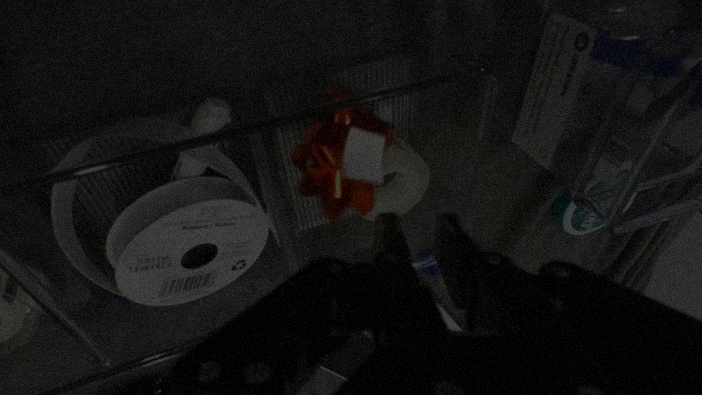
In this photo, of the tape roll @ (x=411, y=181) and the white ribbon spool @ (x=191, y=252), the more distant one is the tape roll.
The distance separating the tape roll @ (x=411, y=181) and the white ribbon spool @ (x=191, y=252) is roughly 14.1 centimetres.
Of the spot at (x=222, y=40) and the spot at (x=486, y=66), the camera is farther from the spot at (x=486, y=66).
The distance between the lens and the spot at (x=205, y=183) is 20.6 centimetres.
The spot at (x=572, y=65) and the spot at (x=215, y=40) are 19.2 centimetres apart.
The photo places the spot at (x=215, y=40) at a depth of 19.1 centimetres.
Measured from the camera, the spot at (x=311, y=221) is 27.8 centimetres away.
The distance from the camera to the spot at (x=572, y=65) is 22.8 centimetres.
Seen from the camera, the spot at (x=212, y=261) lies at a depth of 23.4 centimetres.
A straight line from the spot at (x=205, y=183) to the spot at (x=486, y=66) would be 17.9 centimetres long.
